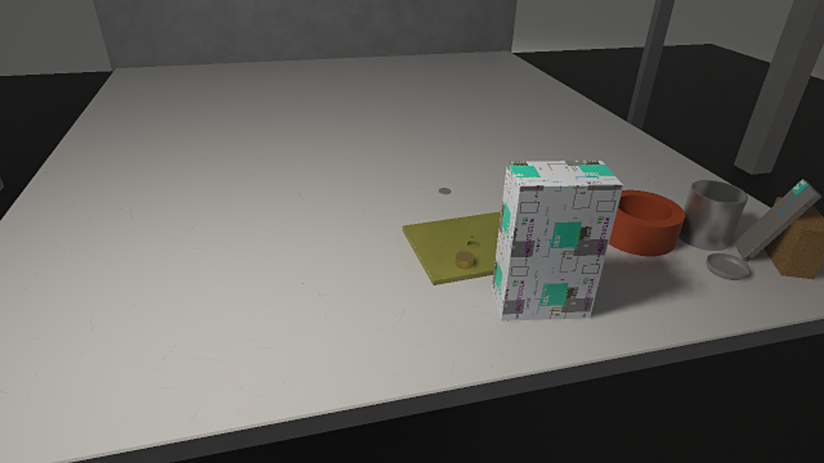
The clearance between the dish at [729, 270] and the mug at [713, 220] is 20 millimetres.
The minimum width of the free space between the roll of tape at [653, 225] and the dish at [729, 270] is 44 millimetres.
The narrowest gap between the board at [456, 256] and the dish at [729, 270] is 219 millimetres.
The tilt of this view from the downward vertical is 58 degrees.
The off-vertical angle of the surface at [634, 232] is 0 degrees.
